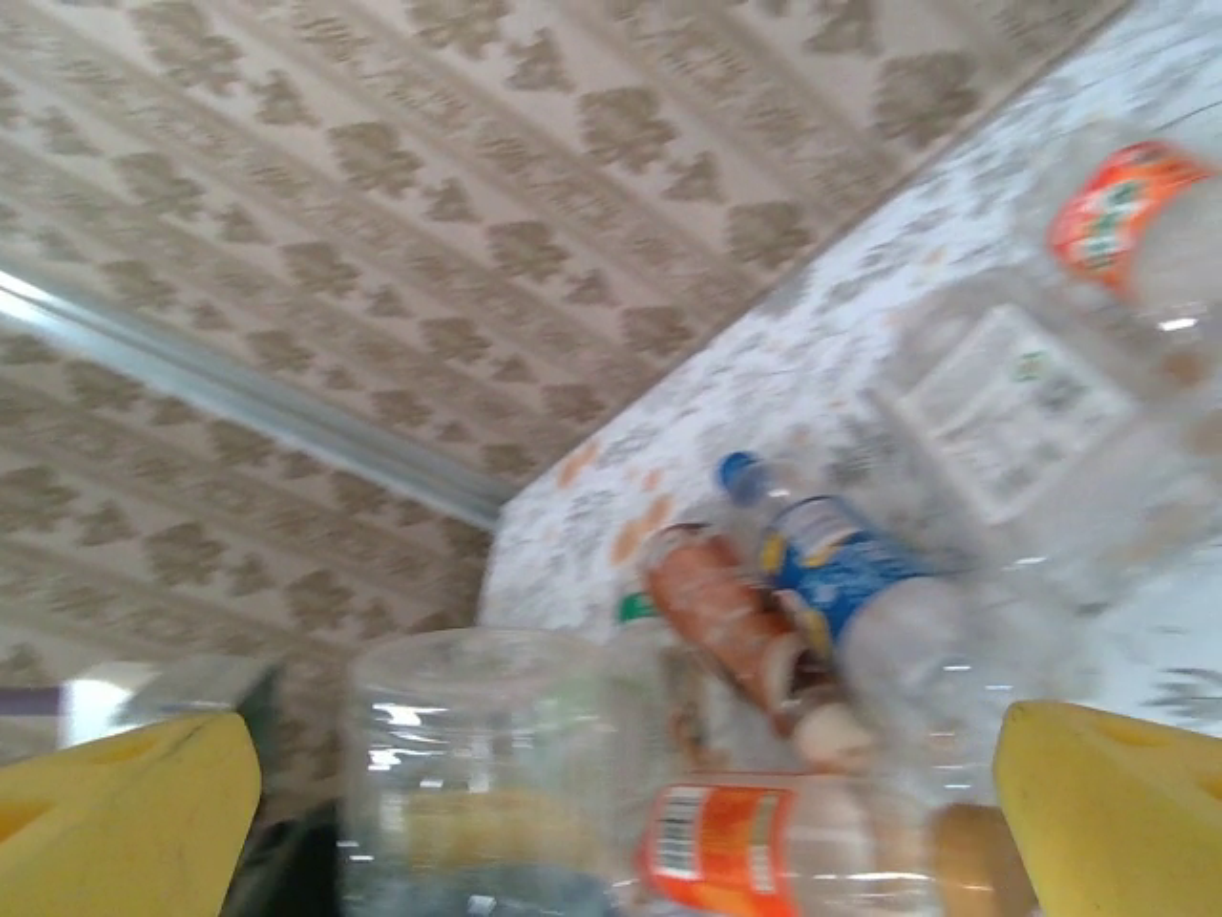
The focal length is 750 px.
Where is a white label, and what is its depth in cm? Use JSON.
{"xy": [1012, 409], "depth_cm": 28.3}
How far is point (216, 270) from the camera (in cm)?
68.1
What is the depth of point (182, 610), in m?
0.70
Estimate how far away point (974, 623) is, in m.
0.28
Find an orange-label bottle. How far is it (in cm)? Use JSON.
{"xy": [711, 851], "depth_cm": 30.3}
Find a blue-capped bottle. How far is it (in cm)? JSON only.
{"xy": [867, 602], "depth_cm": 29.2}
